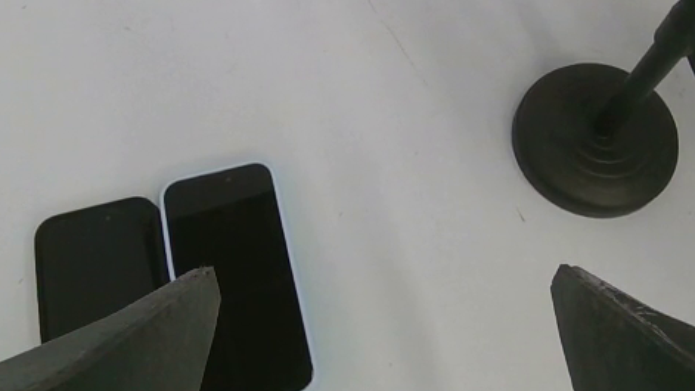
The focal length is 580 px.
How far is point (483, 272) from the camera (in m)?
0.37
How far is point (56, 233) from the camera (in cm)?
35.5
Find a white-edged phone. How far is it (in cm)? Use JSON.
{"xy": [238, 286], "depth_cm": 34.9}
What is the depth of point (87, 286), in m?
0.34
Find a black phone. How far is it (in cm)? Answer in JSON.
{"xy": [95, 264], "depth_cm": 34.9}
